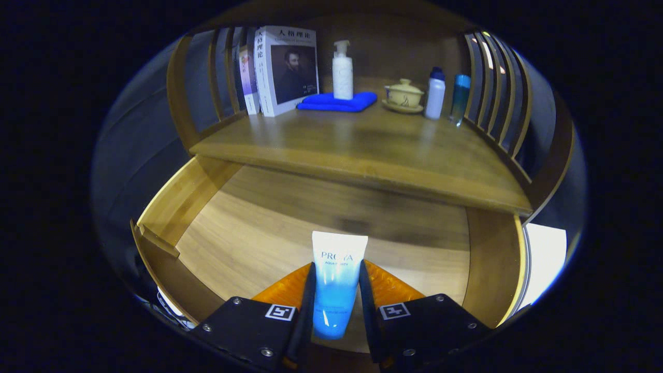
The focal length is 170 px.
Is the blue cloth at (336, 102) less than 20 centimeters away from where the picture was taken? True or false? False.
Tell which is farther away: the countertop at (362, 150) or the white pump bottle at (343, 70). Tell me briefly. The white pump bottle is more distant.
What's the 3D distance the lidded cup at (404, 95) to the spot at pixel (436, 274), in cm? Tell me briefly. About 34.1 centimeters.
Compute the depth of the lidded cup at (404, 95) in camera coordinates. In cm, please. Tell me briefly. 24.7 centimeters.
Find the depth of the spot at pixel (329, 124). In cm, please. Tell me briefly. 24.0 centimeters or so.
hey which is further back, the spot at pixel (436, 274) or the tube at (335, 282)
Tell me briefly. The spot at pixel (436, 274), it's more distant.
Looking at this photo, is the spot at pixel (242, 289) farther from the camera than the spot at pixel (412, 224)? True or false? False.
